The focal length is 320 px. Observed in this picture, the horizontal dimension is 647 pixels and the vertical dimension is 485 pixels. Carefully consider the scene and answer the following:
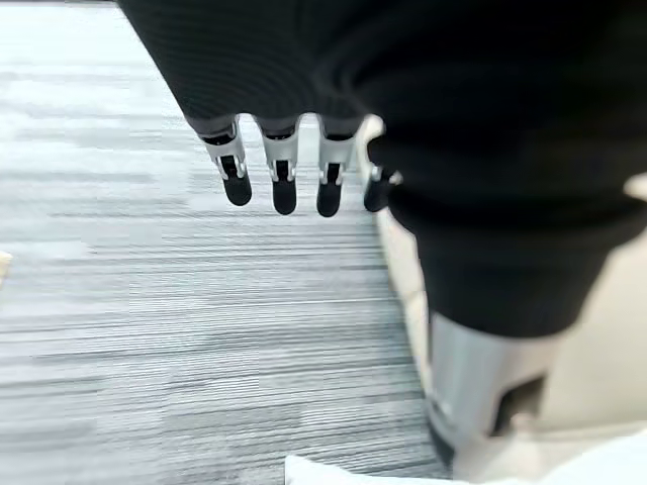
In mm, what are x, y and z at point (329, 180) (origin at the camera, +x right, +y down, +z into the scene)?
(0, -40, 155)

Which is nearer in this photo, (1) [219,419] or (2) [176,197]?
(1) [219,419]

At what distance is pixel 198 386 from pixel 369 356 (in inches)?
10.69

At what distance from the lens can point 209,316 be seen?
53.0cm

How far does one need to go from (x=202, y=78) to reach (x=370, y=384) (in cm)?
51.6

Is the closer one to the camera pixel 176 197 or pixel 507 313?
pixel 507 313

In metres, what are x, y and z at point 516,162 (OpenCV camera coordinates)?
(0.026, -0.014, 0.045)

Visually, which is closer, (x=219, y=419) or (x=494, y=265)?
(x=494, y=265)

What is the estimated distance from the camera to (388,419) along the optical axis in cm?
49.3

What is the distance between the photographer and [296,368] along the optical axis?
509 mm

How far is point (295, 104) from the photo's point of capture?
0.254ft

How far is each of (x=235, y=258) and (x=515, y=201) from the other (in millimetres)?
587

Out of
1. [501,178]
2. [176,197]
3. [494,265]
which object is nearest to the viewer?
[501,178]

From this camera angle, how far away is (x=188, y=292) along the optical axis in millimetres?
545

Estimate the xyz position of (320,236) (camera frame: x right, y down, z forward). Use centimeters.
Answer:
(-1.8, -5.0, 65.7)

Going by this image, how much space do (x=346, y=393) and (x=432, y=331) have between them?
428 millimetres

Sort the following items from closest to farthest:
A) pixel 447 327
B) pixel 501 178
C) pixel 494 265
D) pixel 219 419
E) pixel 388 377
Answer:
pixel 501 178, pixel 494 265, pixel 447 327, pixel 219 419, pixel 388 377

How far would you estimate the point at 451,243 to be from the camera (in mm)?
59

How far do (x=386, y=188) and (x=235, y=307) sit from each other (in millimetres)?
475

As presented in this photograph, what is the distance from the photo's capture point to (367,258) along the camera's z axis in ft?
2.130

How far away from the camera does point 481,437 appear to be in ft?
0.484

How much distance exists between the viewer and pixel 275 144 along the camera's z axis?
13.8 cm
